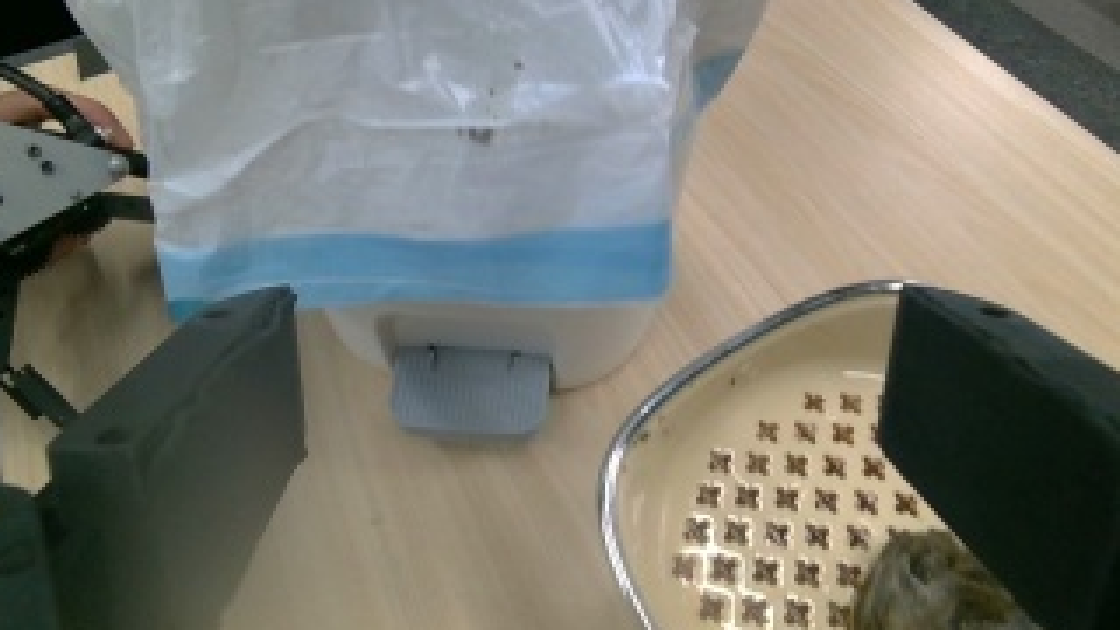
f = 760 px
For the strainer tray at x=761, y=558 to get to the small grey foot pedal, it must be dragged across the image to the left.
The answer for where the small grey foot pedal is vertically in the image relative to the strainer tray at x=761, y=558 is up.
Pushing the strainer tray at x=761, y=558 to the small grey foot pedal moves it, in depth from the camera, farther
